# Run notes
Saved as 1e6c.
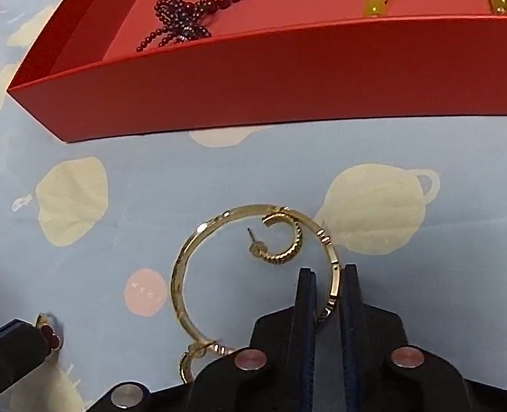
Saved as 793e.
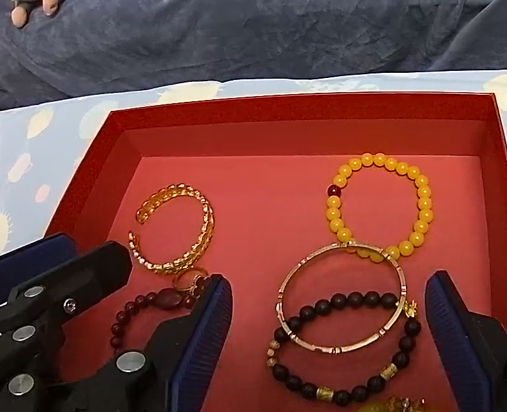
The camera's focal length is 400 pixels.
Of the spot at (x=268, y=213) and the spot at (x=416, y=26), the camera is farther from the spot at (x=416, y=26).
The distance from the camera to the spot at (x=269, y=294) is 20 centimetres.
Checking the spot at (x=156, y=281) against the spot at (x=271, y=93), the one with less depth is the spot at (x=156, y=281).
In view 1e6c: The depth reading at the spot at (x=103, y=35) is 23 centimetres.
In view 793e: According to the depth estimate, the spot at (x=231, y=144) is 25 centimetres from the camera.
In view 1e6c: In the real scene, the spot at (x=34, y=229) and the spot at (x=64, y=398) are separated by 9 centimetres, point to point.
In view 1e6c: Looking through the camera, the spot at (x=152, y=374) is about 14 centimetres away.
